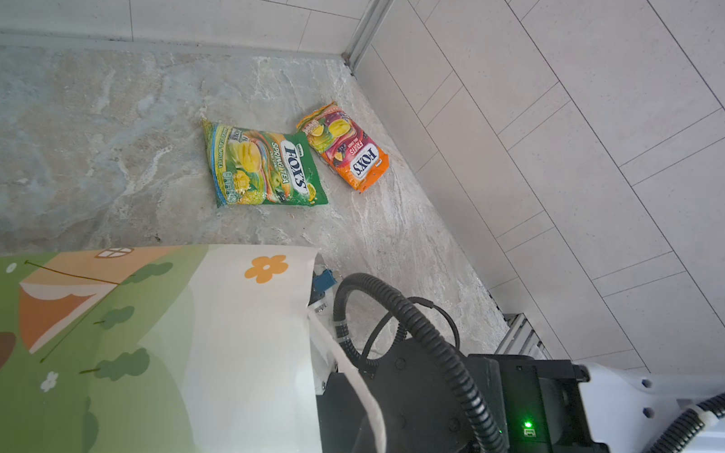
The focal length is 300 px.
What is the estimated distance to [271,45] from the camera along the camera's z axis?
0.630 meters

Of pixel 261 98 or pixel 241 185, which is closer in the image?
pixel 241 185

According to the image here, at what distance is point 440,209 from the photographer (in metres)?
0.734

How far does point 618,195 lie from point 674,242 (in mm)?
108

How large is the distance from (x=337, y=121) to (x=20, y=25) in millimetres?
402

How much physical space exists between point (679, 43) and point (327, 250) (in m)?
0.566

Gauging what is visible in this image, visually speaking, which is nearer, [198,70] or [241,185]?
[241,185]

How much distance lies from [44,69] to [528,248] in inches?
31.10

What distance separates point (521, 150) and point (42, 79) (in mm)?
703

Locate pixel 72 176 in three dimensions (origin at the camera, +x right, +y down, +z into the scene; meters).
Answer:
(-0.317, -0.050, 0.357)

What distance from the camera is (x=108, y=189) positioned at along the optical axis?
1.210 ft

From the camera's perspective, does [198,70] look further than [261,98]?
No

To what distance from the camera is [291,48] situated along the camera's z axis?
0.665m

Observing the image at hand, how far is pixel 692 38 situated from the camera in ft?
1.324

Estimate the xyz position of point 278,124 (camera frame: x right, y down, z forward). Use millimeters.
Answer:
(-144, -162, 550)

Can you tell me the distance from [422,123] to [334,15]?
0.892ft

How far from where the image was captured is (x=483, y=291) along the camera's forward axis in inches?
25.22

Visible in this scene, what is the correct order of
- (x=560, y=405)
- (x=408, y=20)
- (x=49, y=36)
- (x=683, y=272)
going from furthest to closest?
(x=408, y=20) → (x=683, y=272) → (x=49, y=36) → (x=560, y=405)

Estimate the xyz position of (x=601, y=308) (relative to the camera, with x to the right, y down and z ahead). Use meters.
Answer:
(0.471, 0.151, 0.561)

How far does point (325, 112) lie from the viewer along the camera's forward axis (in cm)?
58.0

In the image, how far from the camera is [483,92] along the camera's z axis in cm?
59.5

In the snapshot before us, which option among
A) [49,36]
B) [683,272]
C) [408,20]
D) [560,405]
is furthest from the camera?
[408,20]

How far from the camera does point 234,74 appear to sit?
543 mm
